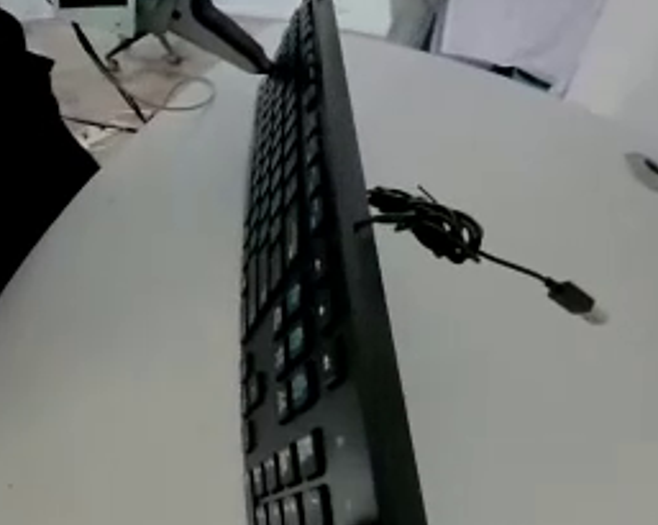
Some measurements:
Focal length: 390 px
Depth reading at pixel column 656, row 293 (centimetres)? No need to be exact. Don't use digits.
Twenty-five centimetres
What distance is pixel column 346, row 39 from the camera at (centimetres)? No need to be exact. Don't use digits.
Fifty centimetres
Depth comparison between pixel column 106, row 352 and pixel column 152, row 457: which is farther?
Pixel column 106, row 352
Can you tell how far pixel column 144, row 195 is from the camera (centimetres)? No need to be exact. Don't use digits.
Thirty-two centimetres
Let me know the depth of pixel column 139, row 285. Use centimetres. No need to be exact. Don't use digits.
Twenty-seven centimetres
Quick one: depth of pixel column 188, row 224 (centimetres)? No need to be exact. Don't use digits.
Thirty centimetres
